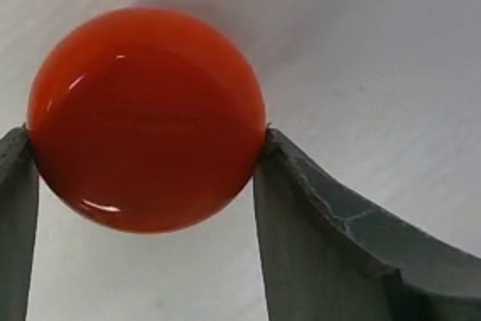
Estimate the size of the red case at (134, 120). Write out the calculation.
Real size ≈ 4.7 cm
Opposite edges: (27, 120), (265, 120)
Size in pixels = 265 − 27 = 238 px
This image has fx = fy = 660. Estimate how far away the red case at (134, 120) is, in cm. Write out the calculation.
Depth = focal length × real size / size in pixels = 660 × 4.7 / 238 = 13.0 cm
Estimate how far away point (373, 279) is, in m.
0.068
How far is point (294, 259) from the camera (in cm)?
10.2
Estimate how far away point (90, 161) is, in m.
0.129
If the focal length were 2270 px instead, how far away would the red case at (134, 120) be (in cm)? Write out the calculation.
Depth = focal length × real size / size in pixels = 2270 × 4.7 / 238 = 44.8 cm
